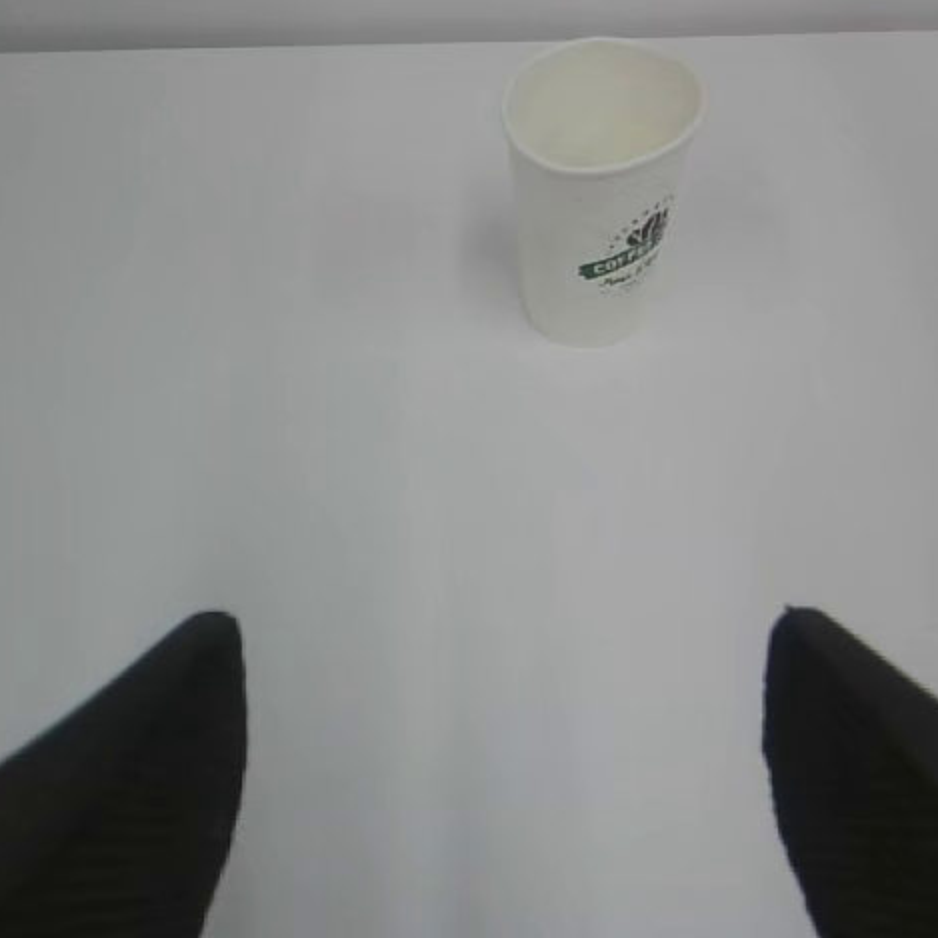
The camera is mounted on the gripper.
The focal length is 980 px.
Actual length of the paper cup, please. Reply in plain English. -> Taking its longest dimension, the paper cup measures about 131 mm.
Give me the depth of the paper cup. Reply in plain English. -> Relative to the camera, the paper cup sits at a depth of 445 mm.
